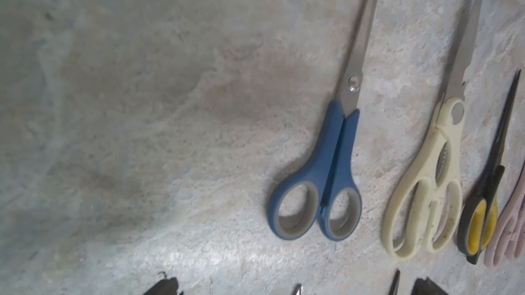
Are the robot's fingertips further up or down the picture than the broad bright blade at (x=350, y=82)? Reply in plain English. The robot's fingertips are further down in the picture.
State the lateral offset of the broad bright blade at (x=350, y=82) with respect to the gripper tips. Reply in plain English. That's 0.03m right.
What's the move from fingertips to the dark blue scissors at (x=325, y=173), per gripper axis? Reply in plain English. Roughly 0.02m right, 0.01m up and 0.06m forward.
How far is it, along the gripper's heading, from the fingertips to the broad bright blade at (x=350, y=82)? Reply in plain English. Approx. 0.08m.
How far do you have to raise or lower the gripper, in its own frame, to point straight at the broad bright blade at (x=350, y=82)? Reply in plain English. Go 0.05m up.
